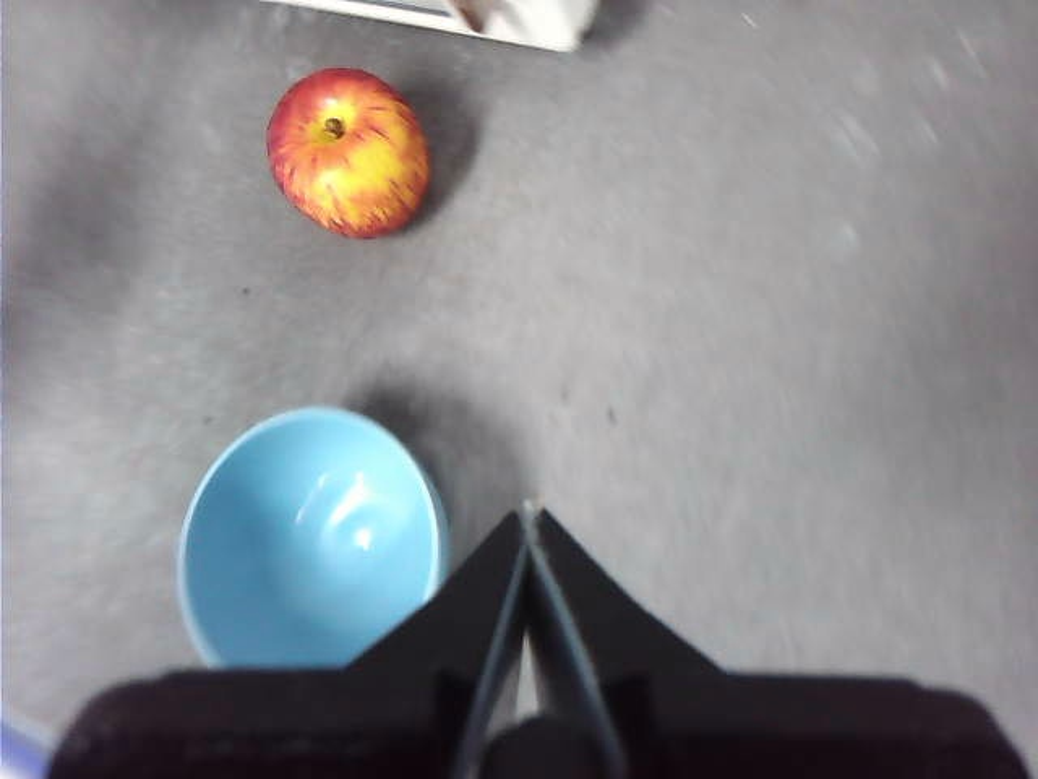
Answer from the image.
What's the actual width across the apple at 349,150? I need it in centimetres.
Probably around 8.0cm.
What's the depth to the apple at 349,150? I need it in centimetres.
Somewhere near 33.2cm.
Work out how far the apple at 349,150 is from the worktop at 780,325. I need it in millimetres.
Around 209mm.
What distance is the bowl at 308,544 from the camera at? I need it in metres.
About 0.367m.
